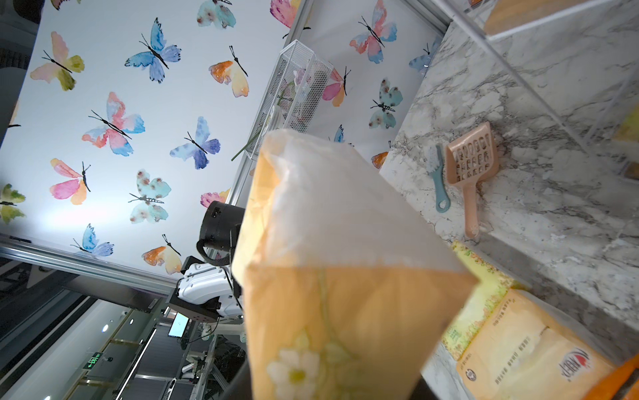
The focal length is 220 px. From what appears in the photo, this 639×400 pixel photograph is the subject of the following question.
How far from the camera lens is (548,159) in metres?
0.311

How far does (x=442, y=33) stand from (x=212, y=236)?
84.5cm

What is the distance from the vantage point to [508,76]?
41.3 cm

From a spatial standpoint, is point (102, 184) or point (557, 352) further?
point (102, 184)

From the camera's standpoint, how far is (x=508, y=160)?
1.184ft

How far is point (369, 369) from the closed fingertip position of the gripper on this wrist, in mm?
50

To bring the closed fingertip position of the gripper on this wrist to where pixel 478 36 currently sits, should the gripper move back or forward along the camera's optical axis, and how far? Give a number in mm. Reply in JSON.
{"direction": "forward", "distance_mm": 68}

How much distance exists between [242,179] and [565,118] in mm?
669

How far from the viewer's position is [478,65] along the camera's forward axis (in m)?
0.491

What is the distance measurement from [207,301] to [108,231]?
0.453 metres

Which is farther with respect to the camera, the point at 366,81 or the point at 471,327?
the point at 366,81

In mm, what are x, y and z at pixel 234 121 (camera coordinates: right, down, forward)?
(-256, -213, 659)

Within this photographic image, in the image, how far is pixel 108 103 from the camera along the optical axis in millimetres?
586

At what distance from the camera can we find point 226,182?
695 millimetres

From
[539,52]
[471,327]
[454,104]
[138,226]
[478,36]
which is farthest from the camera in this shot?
[138,226]

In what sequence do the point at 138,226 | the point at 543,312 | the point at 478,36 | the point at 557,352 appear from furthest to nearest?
the point at 138,226, the point at 543,312, the point at 557,352, the point at 478,36

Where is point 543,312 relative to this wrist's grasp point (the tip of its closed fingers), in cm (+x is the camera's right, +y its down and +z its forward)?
(22.8, 5.8, 13.3)

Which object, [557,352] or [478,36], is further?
[557,352]

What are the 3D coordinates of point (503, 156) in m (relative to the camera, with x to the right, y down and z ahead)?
(0.303, -0.065, 0.370)

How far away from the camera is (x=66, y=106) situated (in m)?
0.569

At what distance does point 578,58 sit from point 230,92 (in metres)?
0.710

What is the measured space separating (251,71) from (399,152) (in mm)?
474

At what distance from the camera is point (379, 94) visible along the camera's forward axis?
2.363 ft

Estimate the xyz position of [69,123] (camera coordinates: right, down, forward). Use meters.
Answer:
(-0.654, -0.182, 0.578)

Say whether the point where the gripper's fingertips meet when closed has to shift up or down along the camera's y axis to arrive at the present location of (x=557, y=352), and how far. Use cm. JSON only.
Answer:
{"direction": "down", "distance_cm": 8.3}

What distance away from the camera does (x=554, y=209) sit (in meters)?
0.286

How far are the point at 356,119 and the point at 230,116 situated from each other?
0.389 meters
